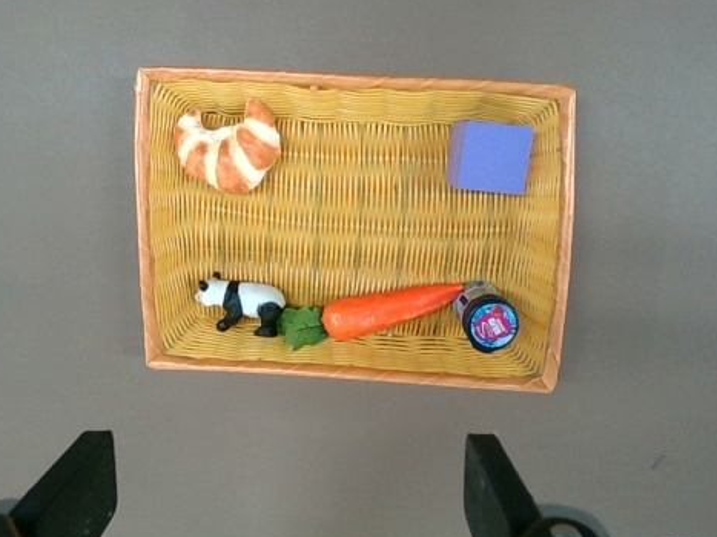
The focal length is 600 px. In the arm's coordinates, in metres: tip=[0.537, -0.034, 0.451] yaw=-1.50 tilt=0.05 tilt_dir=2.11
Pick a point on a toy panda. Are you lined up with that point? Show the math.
Toy panda: pixel (241, 298)
Where the gripper would land: (337, 256)
Offset right in the image ≈ -0.096 m
Offset up in the image ≈ -0.038 m
Image right, in the arm's axes = (cos(yaw), sin(yaw)) = (cos(-1.50), sin(-1.50)) = (0.071, -0.997)
Image up, in the arm's axes = (-sin(yaw), cos(yaw)) = (0.997, 0.071)
Move = offset right × image right + offset up × image up = -0.096 × (0.071, -0.997) + (-0.038) × (0.997, 0.071) = (-0.045, 0.093) m
Target = tip + move = (0.537, -0.034) + (-0.045, 0.093) = (0.492, 0.059) m
Distance to move = √((-0.045)² + 0.093²) = 0.103 m
Lined up (within 0.02 m)? 0.103 ≥ 0.02, so no
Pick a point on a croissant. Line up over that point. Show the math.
Croissant: pixel (232, 157)
Where the gripper would land: (337, 256)
Offset right in the image ≈ -0.095 m
Offset up in the image ≈ 0.101 m
Image right, in the arm's axes = (cos(yaw), sin(yaw)) = (cos(-1.50), sin(-1.50)) = (0.071, -0.997)
Image up, in the arm's axes = (-sin(yaw), cos(yaw)) = (0.997, 0.071)
Move = offset right × image right + offset up × image up = -0.095 × (0.071, -0.997) + 0.101 × (0.997, 0.071) = (0.094, 0.102) m
Target = tip + move = (0.537, -0.034) + (0.094, 0.102) = (0.631, 0.068) m
Distance to move = √(0.094² + 0.102²) = 0.139 m
Lined up to begin with (within 0.02 m)? 0.139 ≥ 0.02, so no
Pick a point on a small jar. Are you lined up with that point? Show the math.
Small jar: pixel (492, 322)
Where the gripper would land: (337, 256)
Offset right in the image ≈ 0.138 m
Offset up in the image ≈ -0.051 m
Image right, in the arm's axes = (cos(yaw), sin(yaw)) = (cos(-1.50), sin(-1.50)) = (0.071, -0.997)
Image up, in the arm's axes = (-sin(yaw), cos(yaw)) = (0.997, 0.071)
Move = offset right × image right + offset up × image up = 0.138 × (0.071, -0.997) + (-0.051) × (0.997, 0.071) = (-0.041, -0.141) m
Target = tip + move = (0.537, -0.034) + (-0.041, -0.141) = (0.496, -0.175) m
Distance to move = √((-0.041)² + (-0.141)²) = 0.147 m
Lined up (within 0.02 m)? 0.147 ≥ 0.02, so no
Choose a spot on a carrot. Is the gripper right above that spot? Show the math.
Carrot: pixel (350, 318)
Where the gripper would land: (337, 256)
Offset right in the image ≈ 0.012 m
Offset up in the image ≈ -0.059 m
Image right, in the arm's axes = (cos(yaw), sin(yaw)) = (cos(-1.50), sin(-1.50)) = (0.071, -0.997)
Image up, in the arm's axes = (-sin(yaw), cos(yaw)) = (0.997, 0.071)
Move = offset right × image right + offset up × image up = 0.012 × (0.071, -0.997) + (-0.059) × (0.997, 0.071) = (-0.058, -0.016) m
Target = tip + move = (0.537, -0.034) + (-0.058, -0.016) = (0.479, -0.050) m
Distance to move = √((-0.058)² + (-0.016)²) = 0.060 m
Lined up (within 0.02 m)? 0.060 ≥ 0.02, so no
